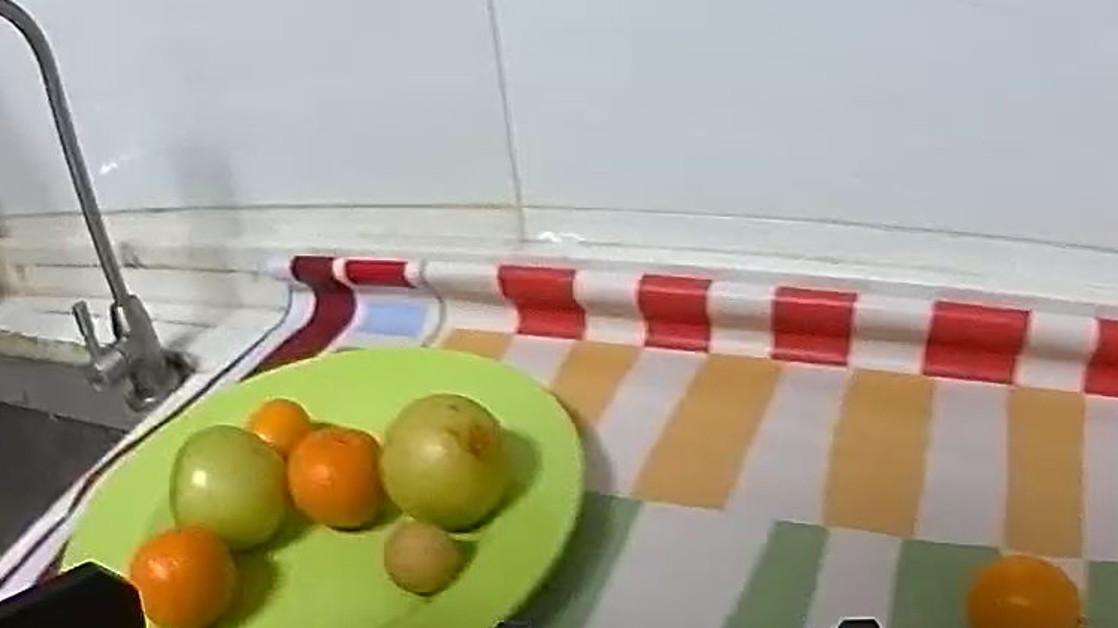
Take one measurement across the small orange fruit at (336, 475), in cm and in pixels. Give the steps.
Real size ~ 3.8 cm
Opposite edges: (336, 426), (336, 527)
Size in the image = 527 - 426 = 101 px
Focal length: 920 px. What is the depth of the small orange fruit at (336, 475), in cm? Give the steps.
Distance = focal length * real size / size in the image = 920 * 3.8 / 101 = 34.6 cm
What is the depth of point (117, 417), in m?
0.47
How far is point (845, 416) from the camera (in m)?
0.40
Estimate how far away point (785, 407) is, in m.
0.40
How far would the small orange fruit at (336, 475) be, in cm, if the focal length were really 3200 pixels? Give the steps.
Distance = focal length * real size / size in the image = 3200 * 3.8 / 101 = 120.4 cm
